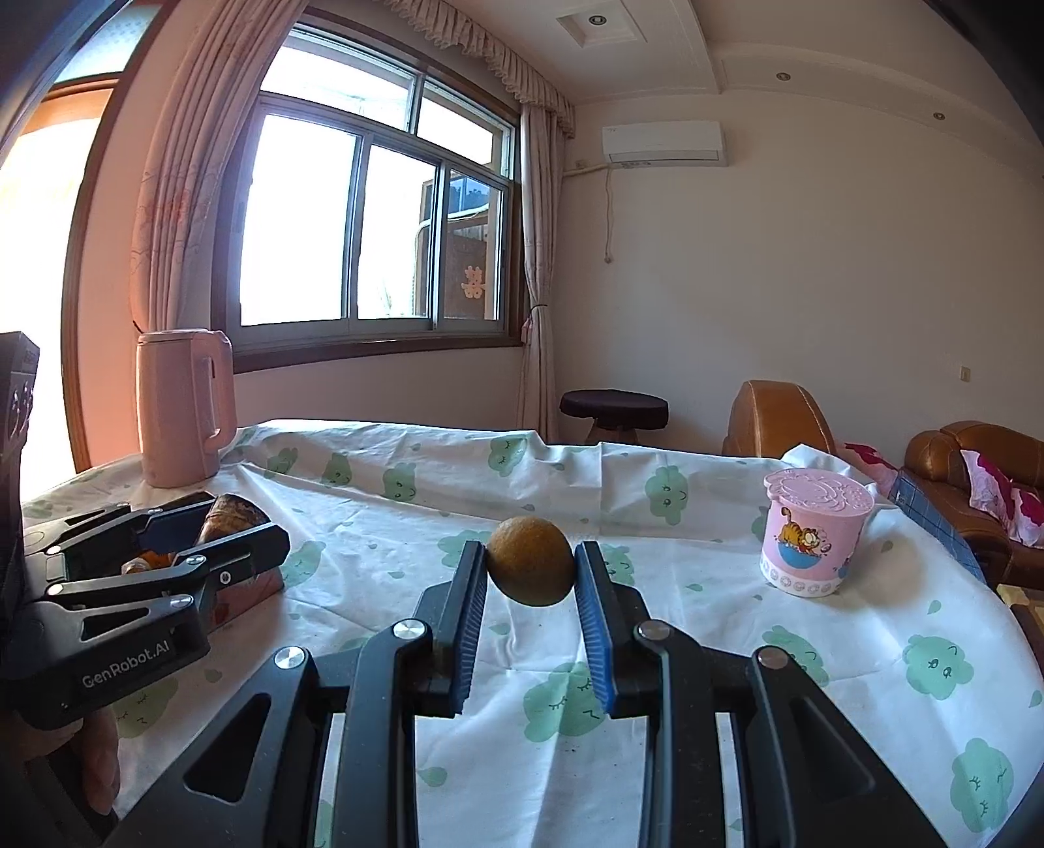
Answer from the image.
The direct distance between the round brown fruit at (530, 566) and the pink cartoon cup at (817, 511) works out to twenty-five centimetres.
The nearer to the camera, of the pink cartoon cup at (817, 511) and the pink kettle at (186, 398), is the pink cartoon cup.
